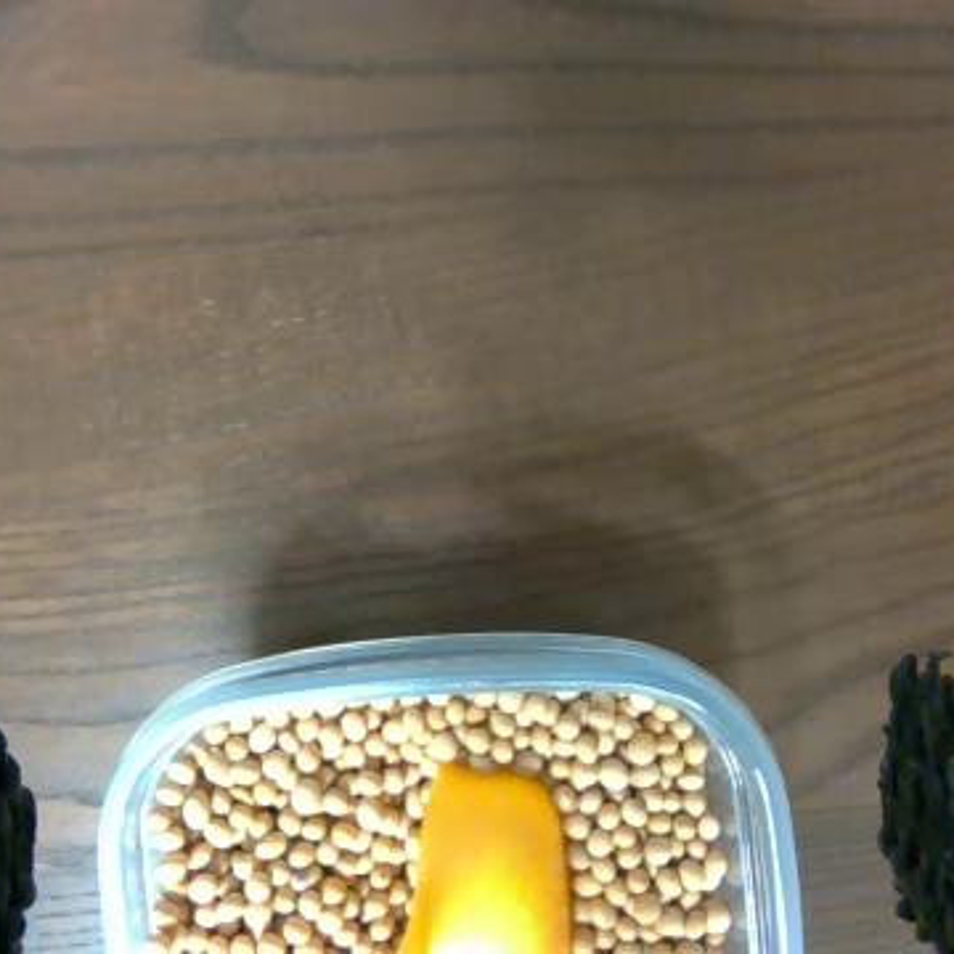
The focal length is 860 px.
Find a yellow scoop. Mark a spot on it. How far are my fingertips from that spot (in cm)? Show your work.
Where the fingertips would meet: at (422, 788), depth ≈ 9.5 cm
Yellow scoop: at (494, 910), depth ≈ 18.5 cm
Ahead = object depth − fingertip depth = 18.5 − 9.5 = 9.0 cm
Right of the fingertips ≈ 1.5 cm
Down from the fingertips ≈ 6.0 cm
Total distance = √(ahead² + right² + down²) = √(9.0² + 1.5² + 6.0²) = 10.9 cm
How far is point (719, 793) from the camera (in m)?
0.205
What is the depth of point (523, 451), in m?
0.265
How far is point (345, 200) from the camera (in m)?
0.265
